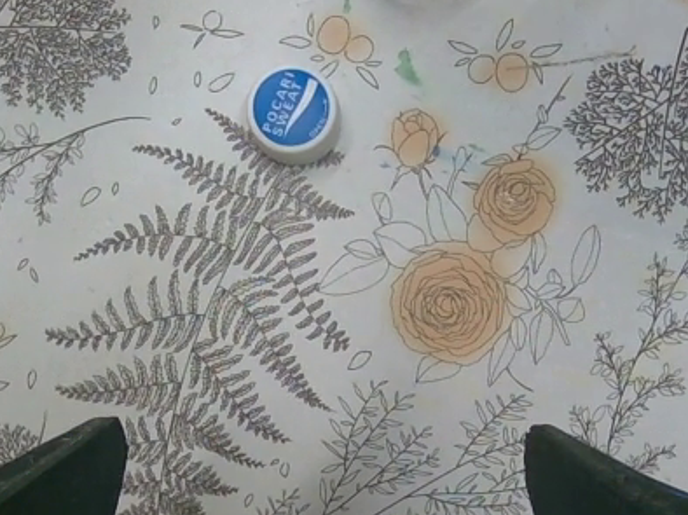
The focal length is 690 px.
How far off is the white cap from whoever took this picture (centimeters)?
21.6 cm

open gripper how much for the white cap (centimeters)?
3.0 cm

